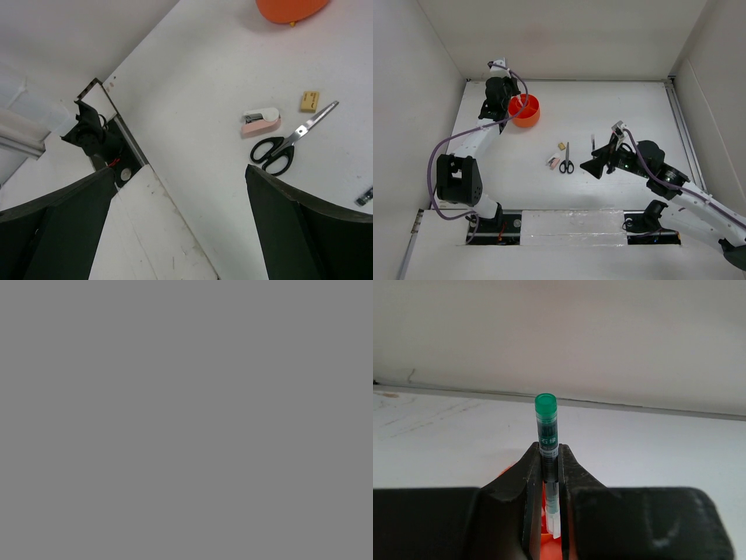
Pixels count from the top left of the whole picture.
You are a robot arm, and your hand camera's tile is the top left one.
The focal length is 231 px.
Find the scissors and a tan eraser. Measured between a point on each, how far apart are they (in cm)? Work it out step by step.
Scissors: pixel (284, 148), depth ≈ 35.8 cm
Tan eraser: pixel (310, 100), depth ≈ 36.0 cm
Gap across the image ≈ 8.5 cm
Depth gap = 36.0 − 35.8 = 0.2 cm
Total distance = √(gap across the image² + depth gap²) = √(8.5² + 0.2²) = 8.5 cm
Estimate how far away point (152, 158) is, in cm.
49.6
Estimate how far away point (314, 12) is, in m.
0.414
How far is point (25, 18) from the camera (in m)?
0.566
